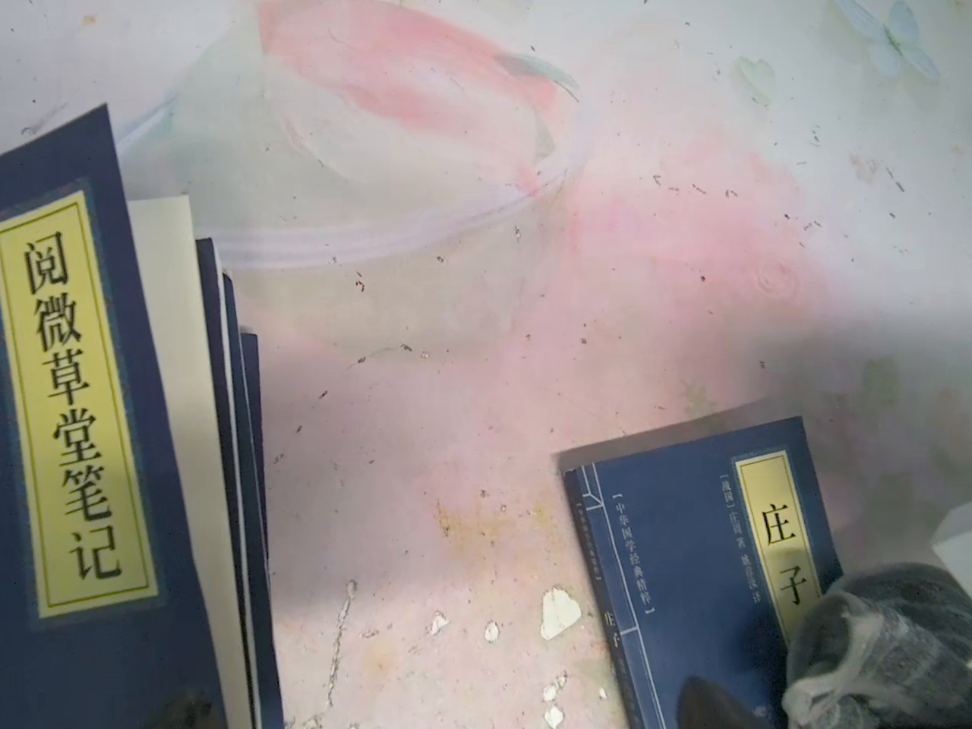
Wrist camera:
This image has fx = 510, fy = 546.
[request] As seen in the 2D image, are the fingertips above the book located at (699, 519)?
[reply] No
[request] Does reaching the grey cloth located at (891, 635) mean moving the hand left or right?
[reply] right
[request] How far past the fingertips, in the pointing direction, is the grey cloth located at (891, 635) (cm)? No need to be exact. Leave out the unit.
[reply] 7
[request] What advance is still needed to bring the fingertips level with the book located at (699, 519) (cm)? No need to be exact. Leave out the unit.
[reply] 12
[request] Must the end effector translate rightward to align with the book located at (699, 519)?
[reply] Yes
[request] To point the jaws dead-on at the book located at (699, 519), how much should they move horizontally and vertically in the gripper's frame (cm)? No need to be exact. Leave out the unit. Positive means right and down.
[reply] [11, 6]
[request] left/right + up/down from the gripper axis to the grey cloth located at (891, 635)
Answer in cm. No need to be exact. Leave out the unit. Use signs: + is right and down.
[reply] [16, 7]
